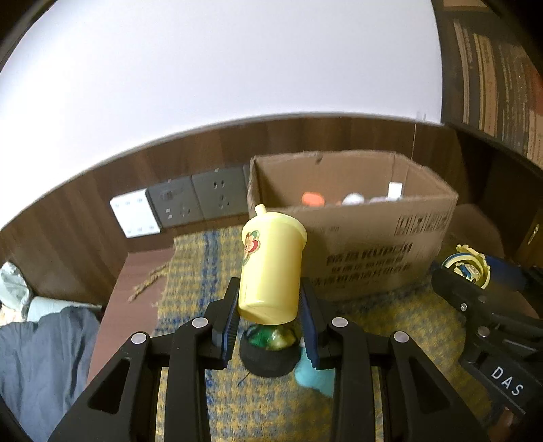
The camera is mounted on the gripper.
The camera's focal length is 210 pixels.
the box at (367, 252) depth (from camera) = 7.7in
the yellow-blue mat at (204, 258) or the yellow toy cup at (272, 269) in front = the yellow toy cup
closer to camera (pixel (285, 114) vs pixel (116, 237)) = pixel (285, 114)
